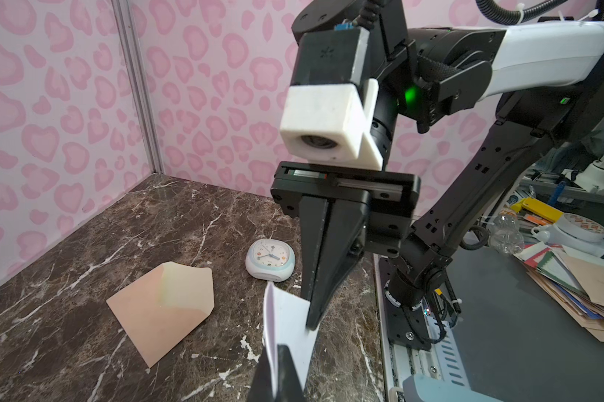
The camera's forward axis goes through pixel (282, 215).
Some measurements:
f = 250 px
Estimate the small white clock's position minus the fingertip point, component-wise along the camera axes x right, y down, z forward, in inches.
(-0.3, 1.5, 16.4)
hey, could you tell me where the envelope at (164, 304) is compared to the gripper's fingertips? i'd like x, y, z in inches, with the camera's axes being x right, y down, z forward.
(-7.8, 3.8, 13.9)
